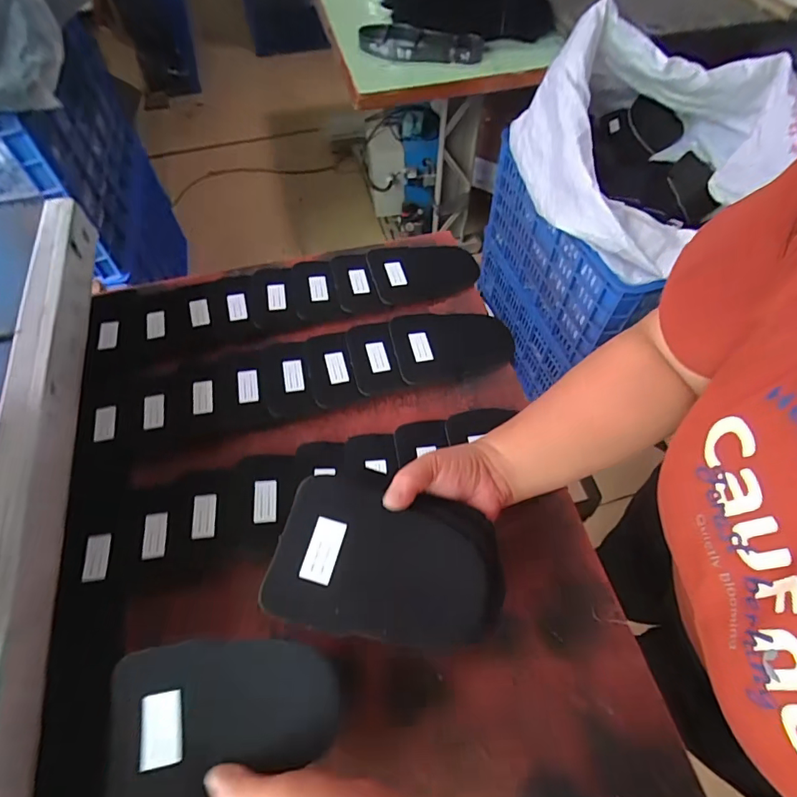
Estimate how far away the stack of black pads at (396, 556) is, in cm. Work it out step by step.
Endpoints: (281, 531), (502, 604)
Real size ≈ 16.3 cm
Size in pixels = √((502 - 281)² + (604 - 531)²) = 233 px
Focal length ≈ 480 px
Distance from the camera = focal length · real size / size in pixels = 480 · 16.3 / 233 = 33.6 cm
